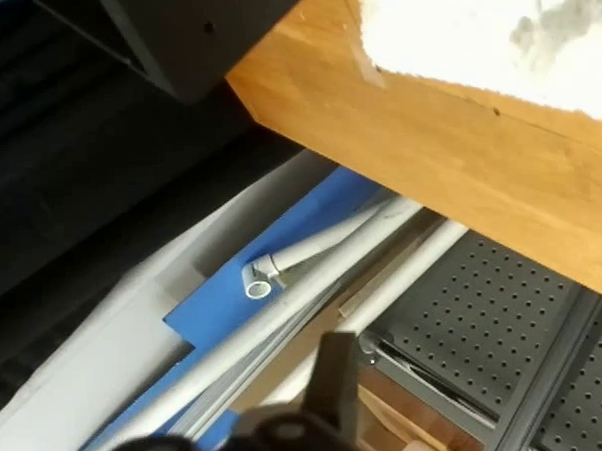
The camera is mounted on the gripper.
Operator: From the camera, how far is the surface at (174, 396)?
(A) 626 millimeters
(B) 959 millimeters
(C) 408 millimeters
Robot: (B) 959 millimeters
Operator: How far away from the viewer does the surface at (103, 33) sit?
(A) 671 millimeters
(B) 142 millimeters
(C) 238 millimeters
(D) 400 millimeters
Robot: (C) 238 millimeters
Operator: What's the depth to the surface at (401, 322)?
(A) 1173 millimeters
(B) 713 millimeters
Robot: (A) 1173 millimeters
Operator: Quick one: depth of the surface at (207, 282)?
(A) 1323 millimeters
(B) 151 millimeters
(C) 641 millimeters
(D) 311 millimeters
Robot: (A) 1323 millimeters
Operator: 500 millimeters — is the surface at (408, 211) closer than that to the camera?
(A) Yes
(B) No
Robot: (B) No
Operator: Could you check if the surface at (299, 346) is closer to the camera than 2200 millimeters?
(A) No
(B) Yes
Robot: (B) Yes
